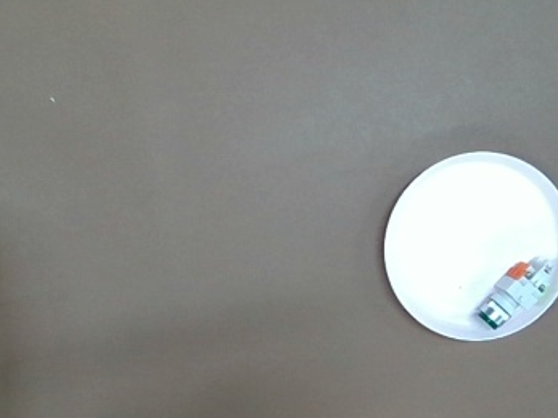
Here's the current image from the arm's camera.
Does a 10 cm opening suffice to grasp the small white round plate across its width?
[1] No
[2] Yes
1
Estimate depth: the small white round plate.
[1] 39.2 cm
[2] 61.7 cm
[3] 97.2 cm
2
